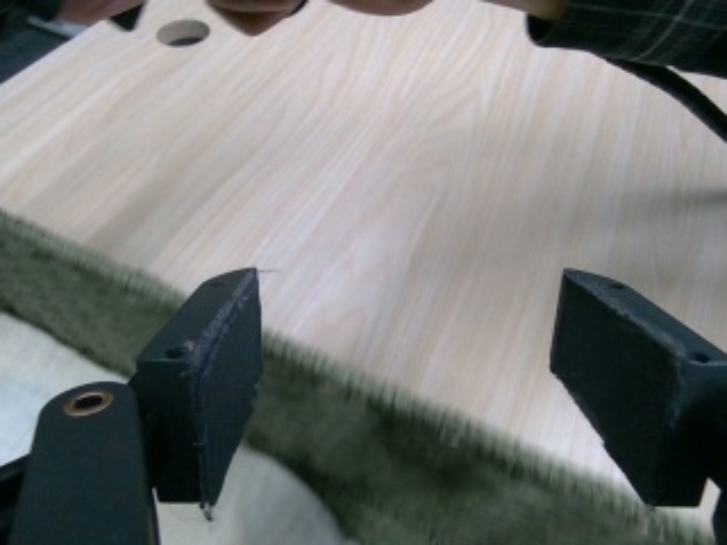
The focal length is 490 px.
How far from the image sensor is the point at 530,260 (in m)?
0.320

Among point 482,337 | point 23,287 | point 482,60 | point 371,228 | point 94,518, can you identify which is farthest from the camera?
point 482,60

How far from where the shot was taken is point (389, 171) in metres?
0.362

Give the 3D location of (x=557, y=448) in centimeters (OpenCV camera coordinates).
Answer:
(9.9, 9.0, 25.1)

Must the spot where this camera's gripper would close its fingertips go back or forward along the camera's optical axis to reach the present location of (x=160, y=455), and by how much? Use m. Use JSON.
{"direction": "back", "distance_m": 0.044}

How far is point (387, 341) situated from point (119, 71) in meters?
0.342

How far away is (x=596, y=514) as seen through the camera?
0.126 meters

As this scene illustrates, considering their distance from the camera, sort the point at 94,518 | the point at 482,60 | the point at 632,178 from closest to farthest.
the point at 94,518 < the point at 632,178 < the point at 482,60

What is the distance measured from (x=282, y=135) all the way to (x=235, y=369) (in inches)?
12.74

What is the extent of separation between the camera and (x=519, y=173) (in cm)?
36.6

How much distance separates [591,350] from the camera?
3.57 inches

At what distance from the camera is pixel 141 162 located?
36.0 cm

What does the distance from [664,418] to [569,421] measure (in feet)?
0.673

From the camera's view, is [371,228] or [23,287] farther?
[371,228]

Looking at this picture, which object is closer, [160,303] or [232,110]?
[160,303]

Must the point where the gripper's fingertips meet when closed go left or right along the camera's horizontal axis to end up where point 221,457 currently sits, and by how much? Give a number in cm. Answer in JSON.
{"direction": "left", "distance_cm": 3.3}

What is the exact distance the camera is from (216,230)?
1.066ft

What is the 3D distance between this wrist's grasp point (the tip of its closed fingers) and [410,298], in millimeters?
187

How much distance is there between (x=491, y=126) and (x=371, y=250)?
16.4 cm

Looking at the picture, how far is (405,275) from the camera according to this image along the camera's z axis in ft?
1.014

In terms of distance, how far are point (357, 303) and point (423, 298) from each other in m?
0.040

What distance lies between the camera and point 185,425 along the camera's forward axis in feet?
0.230

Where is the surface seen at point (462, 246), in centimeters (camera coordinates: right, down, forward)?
(6.5, -1.7, 32.4)

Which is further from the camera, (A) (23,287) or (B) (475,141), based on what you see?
(B) (475,141)

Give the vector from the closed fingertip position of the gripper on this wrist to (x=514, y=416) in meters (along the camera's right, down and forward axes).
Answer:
(0.070, 0.069, 0.146)

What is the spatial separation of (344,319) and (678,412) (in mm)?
226

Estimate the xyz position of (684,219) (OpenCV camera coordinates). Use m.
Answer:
(0.228, -0.038, 0.346)
